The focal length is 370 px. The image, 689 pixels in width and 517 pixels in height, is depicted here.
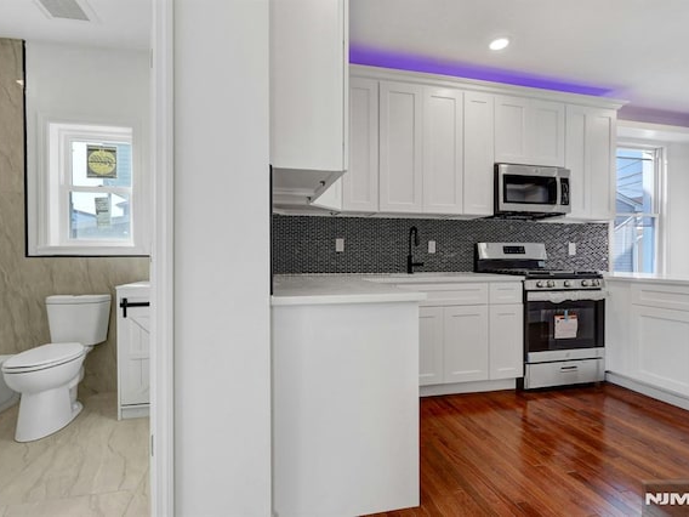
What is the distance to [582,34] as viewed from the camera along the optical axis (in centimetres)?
269

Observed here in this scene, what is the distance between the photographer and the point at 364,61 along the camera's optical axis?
306 centimetres

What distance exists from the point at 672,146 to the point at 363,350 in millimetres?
4862

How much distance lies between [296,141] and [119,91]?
87.7 inches

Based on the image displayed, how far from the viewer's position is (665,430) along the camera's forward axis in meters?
2.32

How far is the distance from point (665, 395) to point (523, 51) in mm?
2768

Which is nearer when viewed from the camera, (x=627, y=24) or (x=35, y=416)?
(x=35, y=416)

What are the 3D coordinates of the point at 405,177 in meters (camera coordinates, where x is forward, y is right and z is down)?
(3.00, 0.49, -0.65)

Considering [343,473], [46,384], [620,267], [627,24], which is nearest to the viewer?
[343,473]

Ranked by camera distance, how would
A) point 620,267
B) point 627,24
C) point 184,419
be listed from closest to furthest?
point 184,419 < point 627,24 < point 620,267

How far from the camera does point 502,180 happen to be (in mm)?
3171

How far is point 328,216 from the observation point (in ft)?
10.3

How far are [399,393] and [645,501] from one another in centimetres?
118

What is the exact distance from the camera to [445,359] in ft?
9.23

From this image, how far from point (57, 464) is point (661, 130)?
5.59 meters

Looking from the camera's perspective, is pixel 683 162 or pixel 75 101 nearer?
pixel 75 101

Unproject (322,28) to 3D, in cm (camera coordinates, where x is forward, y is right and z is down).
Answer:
(142, -9, -88)

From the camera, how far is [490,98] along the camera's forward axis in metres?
3.17

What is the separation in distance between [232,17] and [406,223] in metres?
2.36

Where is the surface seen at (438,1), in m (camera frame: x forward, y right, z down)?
(2.30, 0.57, -1.58)

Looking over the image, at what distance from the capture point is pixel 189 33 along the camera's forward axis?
3.88 ft

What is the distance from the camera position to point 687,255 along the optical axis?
14.4ft

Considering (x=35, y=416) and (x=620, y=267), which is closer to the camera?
(x=35, y=416)
